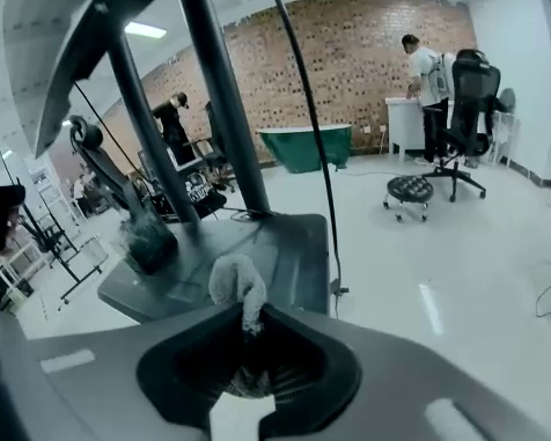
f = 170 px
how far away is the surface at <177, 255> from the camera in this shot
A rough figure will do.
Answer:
Looks like 1 foot.
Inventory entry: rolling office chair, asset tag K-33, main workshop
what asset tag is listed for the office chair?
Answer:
The listed asset tag is K-33.
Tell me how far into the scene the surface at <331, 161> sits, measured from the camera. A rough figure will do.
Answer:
Looks like 8 feet.
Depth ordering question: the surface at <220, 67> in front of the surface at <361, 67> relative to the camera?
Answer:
yes
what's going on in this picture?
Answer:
A wide-angle view from a gripper shows a dark stand with a flat base in front, with people working in a bright room with a brick wall and a white floor behind it.
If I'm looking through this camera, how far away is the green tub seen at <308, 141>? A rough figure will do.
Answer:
It's roughly 7 feet from the lens.
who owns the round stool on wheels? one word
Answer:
Unknown
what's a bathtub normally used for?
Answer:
It's normally filled with water for bathing.
